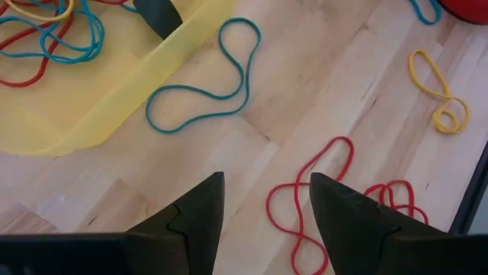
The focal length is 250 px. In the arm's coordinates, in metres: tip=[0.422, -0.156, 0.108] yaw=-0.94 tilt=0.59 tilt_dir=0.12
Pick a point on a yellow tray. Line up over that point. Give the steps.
Yellow tray: at (62, 114)
Where the gripper would land: (223, 181)
Gap right in the picture ≈ -0.115 m
Gap up in the picture ≈ 0.047 m
Picture right, in the arm's axes = (cos(yaw), sin(yaw)) = (cos(-0.94), sin(-0.94)) = (0.590, -0.808)
Picture up, in the arm's axes = (-sin(yaw), cos(yaw)) = (0.808, 0.590)
Move = gap right × picture right + gap up × picture up = -0.115 × (0.590, -0.808) + 0.047 × (0.808, 0.590) = (-0.030, 0.121) m
Goal = tip + move = (0.422, -0.156) + (-0.030, 0.121) = (0.392, -0.035) m
Length of the move = √((-0.030)² + 0.121²) = 0.125 m
Lined up before moving (within 0.02 m)? 0.125 ≥ 0.02, so no
